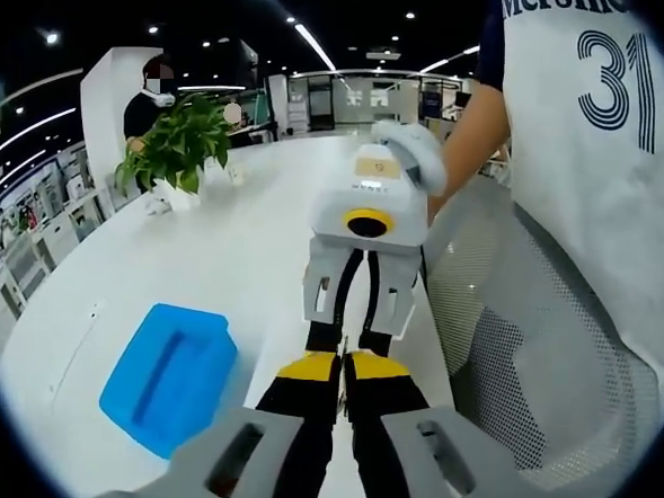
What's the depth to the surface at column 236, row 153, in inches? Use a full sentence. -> The surface at column 236, row 153 has a depth from the camera of 55.8 inches.
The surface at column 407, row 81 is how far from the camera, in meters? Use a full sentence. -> Seen from the camera, the surface at column 407, row 81 lies at a depth of 4.762 meters.
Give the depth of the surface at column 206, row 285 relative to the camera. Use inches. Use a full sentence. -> From where the picture was taken, the surface at column 206, row 285 is about 13.5 inches away.
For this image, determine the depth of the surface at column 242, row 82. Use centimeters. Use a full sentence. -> The camera is separated from the surface at column 242, row 82 by 136.7 centimeters.
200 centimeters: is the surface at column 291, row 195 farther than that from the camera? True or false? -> false
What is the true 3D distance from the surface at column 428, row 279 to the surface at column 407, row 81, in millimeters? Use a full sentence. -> The vector from the surface at column 428, row 279 to the surface at column 407, row 81 has a length of 6455 millimeters.
